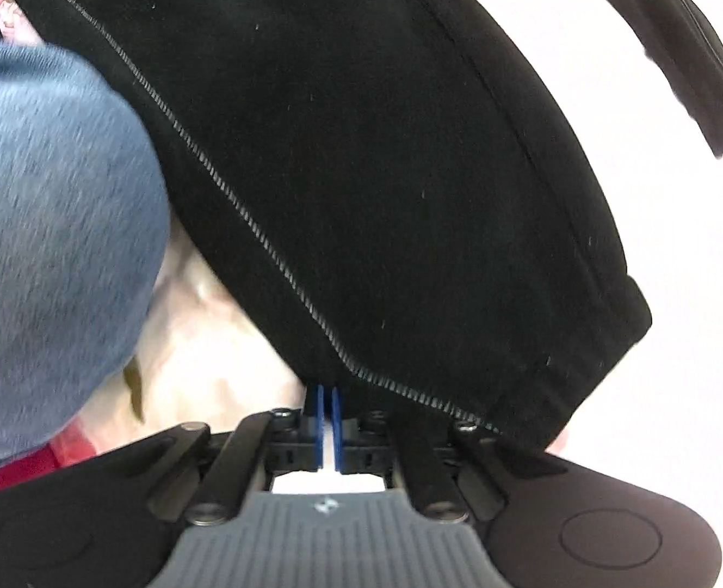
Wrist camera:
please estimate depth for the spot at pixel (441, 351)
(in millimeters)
Approximately 204 millimeters.
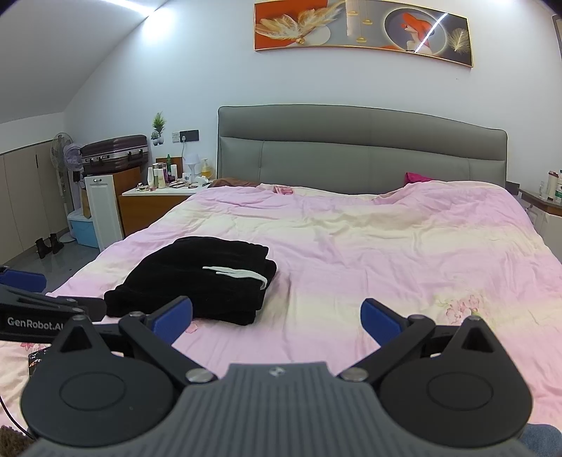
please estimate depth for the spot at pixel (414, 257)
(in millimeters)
Approximately 696 millimeters.
